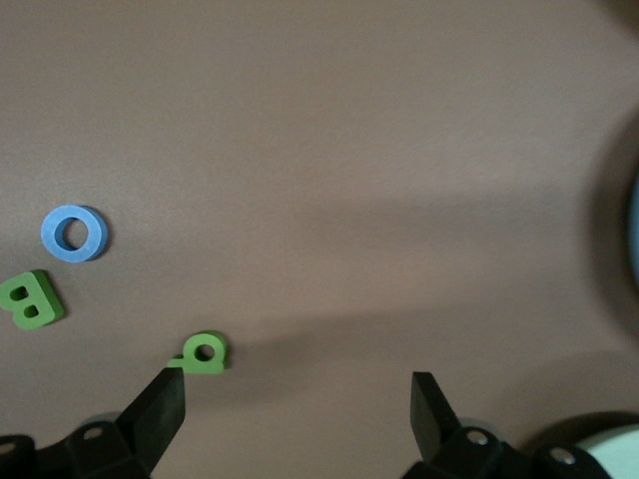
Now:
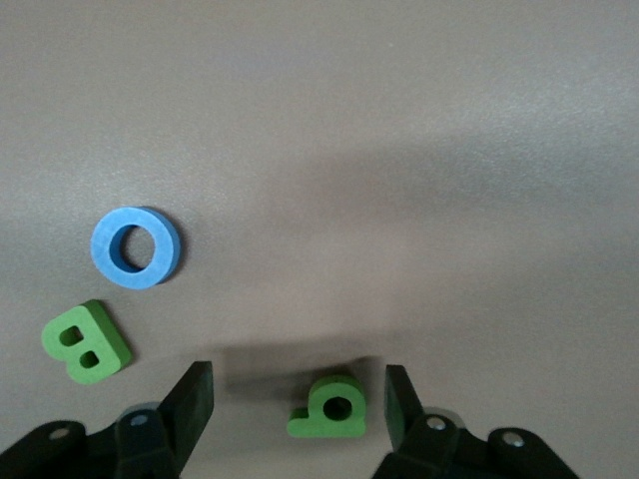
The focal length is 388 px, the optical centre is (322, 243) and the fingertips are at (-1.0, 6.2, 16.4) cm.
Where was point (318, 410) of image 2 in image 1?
[190, 353]
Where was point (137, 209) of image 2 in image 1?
[78, 207]
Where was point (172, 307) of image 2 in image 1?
[97, 278]
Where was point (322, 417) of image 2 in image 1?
[193, 358]
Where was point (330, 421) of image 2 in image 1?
[198, 361]
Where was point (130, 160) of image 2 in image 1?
[76, 172]
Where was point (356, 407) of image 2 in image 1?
[218, 352]
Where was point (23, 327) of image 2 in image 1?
out of view
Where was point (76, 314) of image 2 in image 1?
[25, 278]
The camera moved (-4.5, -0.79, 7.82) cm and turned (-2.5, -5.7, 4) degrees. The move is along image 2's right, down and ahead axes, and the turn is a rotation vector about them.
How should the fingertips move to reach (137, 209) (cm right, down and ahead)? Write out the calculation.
Match in image 1: (78, 207)
Lens distortion: small, but the parallax is too slight for a reliable depth
Depth ≈ 14.7 cm
Right of the camera = (x - centre x) · depth / focal length = (137 - 322) · 14.7 / 388 = -7.0 cm
Down from the camera = (y - centre y) · depth / focal length = (209 - 243) · 14.7 / 388 = -1.3 cm
Offset = (right, down, depth) - fingertips = (-7.0, -1.3, 14.7) - (-1.0, 6.2, 16.4) = (-6.0, -7.5, -1.7) cm
Between the fingers? no
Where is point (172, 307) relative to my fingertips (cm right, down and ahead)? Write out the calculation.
Match in image 1: (97, 278)
Lens distortion: small
Corrected for the turn = (97, 278) rotated by (2.5, 5.7, -4) degrees = (149, 273)
Shift in y = 273 - 307 = -34 px
Pixels from centre = 273 - 243 = 30 px
Depth = (focal length · move down - pixels from centre · move ahead) / shift = (388 · (-0.79) - 30 · 7.82) / (-34) = (-306.52 - 234.6) / (-34) = -541.12 / (-34) = 15.9 cm
Right of the camera = (x - centre x) · depth / focal length = (172 - 322) · 15.9 / 388 = -6.1 cm
Down from the camera = (y - centre y) · depth / focal length = (307 - 243) · 15.9 / 388 = 2.6 cm
Offset = (right, down, depth) - fingertips = (-6.1, 2.6, 15.9) - (-1.0, 6.2, 16.4) = (-5.1, -3.6, -0.5) cm
Between the fingers? no
